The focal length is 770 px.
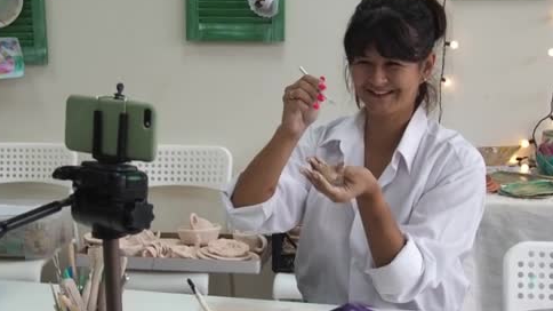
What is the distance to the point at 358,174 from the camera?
1407 mm

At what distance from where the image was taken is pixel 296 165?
177 cm

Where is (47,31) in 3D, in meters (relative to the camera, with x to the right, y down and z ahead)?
(-0.90, -0.49, 3.06)

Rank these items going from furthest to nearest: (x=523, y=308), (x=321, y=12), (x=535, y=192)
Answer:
1. (x=321, y=12)
2. (x=535, y=192)
3. (x=523, y=308)

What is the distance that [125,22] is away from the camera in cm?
300

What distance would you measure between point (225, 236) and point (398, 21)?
1.34 m

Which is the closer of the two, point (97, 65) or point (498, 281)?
point (498, 281)

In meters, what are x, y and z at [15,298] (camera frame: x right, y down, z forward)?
(-0.53, 0.29, 1.58)

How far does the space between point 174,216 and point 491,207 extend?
1.32 metres

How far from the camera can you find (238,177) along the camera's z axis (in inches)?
66.1

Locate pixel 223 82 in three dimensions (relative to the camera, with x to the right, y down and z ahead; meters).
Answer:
(-0.20, -0.28, 2.97)

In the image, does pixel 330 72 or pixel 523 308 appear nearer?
pixel 523 308

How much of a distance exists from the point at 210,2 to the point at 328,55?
0.48 m

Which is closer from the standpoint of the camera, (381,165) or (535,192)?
(381,165)

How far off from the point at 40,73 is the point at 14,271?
0.96 metres

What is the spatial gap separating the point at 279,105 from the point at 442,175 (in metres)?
1.38

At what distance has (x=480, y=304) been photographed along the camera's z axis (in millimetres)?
2398

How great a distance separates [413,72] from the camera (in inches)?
62.7

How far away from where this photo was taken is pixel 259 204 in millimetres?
1656

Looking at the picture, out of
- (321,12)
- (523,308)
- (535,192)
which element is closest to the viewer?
(523,308)

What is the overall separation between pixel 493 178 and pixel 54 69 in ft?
5.71

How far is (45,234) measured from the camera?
8.21 feet

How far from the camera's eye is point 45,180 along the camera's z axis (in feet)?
9.85
